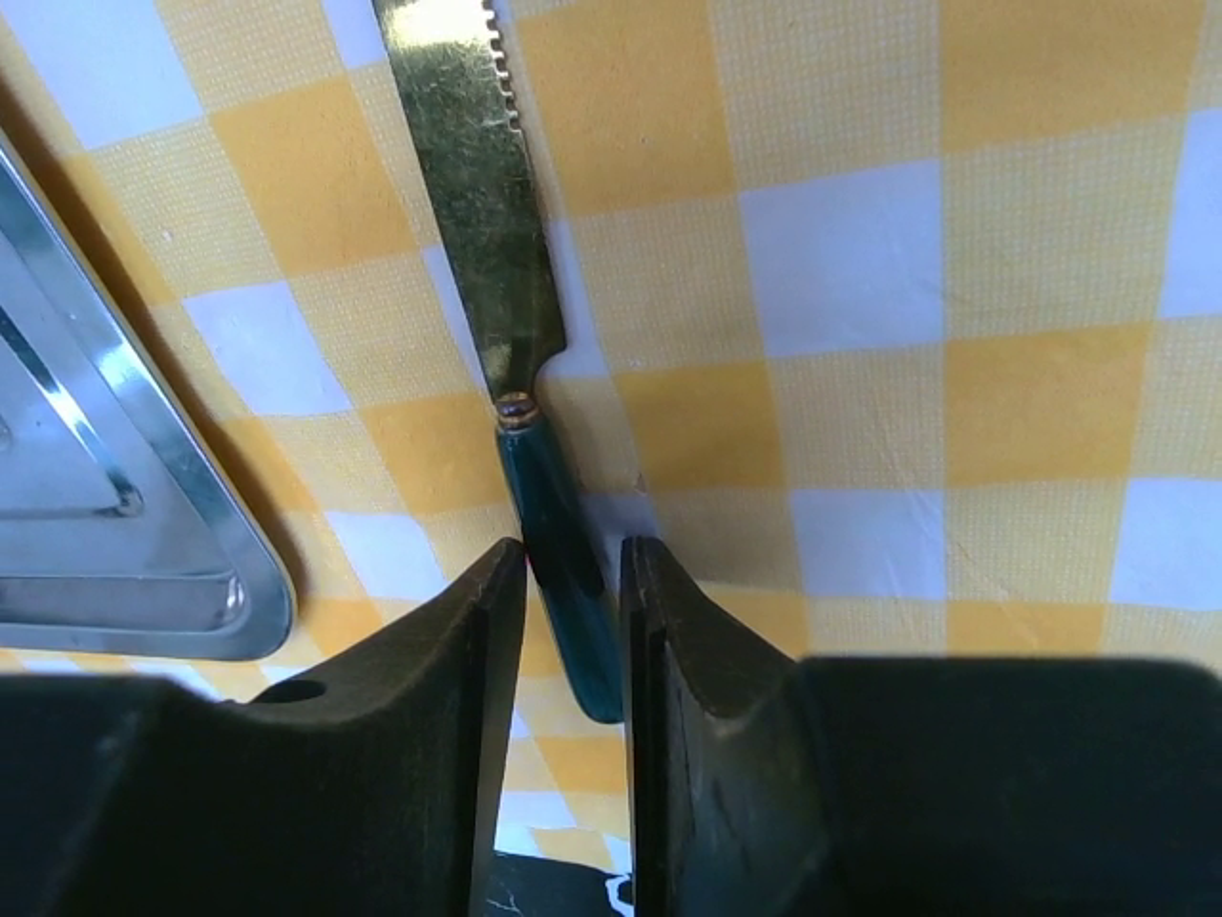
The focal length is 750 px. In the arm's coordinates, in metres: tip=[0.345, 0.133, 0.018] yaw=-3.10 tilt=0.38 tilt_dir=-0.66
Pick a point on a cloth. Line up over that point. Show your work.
Cloth: at (884, 249)
Where the gripper would land: (571, 550)
Gap right in the picture ~ 0.046 m
Gap up in the picture ~ 0.066 m
Picture right, in the arm's axes = (cos(yaw), sin(yaw)) = (cos(-3.10), sin(-3.10)) = (-0.999, -0.042)
Picture up, in the arm's axes = (-sin(yaw), cos(yaw)) = (0.042, -0.999)
Move = gap right * picture right + gap up * picture up = 0.046 * (-0.999, -0.042) + 0.066 * (0.042, -0.999) = (-0.043, -0.068) m
Goal = tip + move = (0.345, 0.133) + (-0.043, -0.068) = (0.302, 0.065) m
Length of the move = sqrt((-0.043)**2 + (-0.068)**2) = 0.080 m
Lined up before the move (within 0.02 m)? 0.080 >= 0.02, so no
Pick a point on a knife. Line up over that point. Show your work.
Knife: at (443, 42)
Where the gripper would land: (571, 550)
Gap right in the picture ~ -0.015 m
Gap up in the picture ~ 0.089 m
Picture right, in the arm's axes = (cos(yaw), sin(yaw)) = (cos(-3.10), sin(-3.10)) = (-0.999, -0.042)
Picture up, in the arm's axes = (-sin(yaw), cos(yaw)) = (0.042, -0.999)
Move = gap right * picture right + gap up * picture up = -0.015 * (-0.999, -0.042) + 0.089 * (0.042, -0.999) = (0.019, -0.088) m
Goal = tip + move = (0.345, 0.133) + (0.019, -0.088) = (0.364, 0.045) m
Length of the move = sqrt(0.019**2 + (-0.088)**2) = 0.090 m
Lined up before the move (within 0.02 m)? 0.090 >= 0.02, so no
